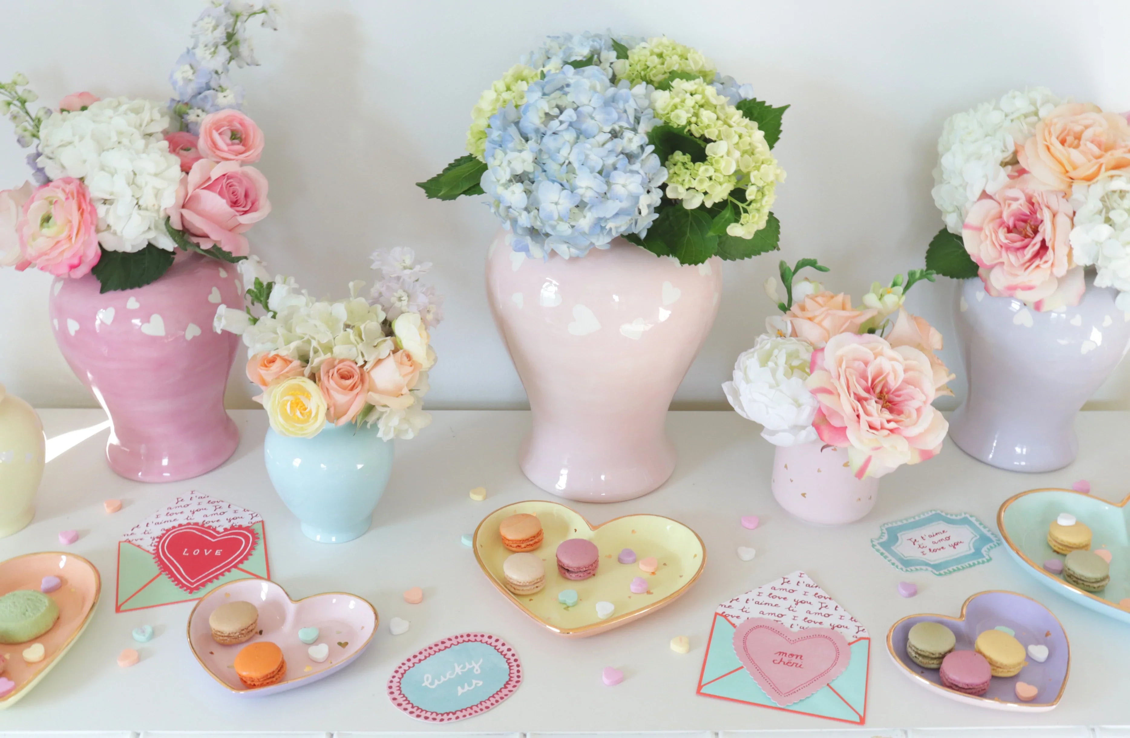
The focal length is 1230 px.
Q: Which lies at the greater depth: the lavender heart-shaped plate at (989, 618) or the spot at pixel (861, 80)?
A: the spot at pixel (861, 80)
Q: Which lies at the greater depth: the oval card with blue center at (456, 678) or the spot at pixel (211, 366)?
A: the spot at pixel (211, 366)
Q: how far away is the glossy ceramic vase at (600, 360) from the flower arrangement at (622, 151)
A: 22.4 cm
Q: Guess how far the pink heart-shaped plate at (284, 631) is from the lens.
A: 110.3 cm
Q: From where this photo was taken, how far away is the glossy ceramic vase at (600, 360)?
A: 119.3 cm
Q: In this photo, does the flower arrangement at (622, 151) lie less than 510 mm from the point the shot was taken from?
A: no
